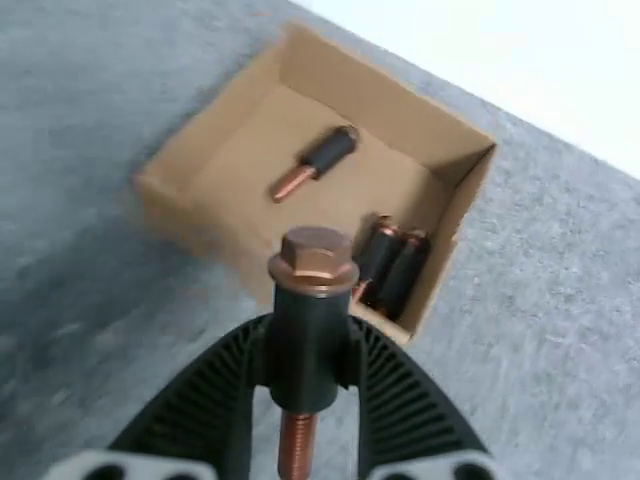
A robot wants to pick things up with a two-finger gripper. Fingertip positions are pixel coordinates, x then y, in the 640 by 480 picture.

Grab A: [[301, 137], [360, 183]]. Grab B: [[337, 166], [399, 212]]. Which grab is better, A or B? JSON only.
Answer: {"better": "A", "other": "finger_hits_object"}

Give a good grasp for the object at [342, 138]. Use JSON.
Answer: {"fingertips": [[293, 150], [336, 189]]}

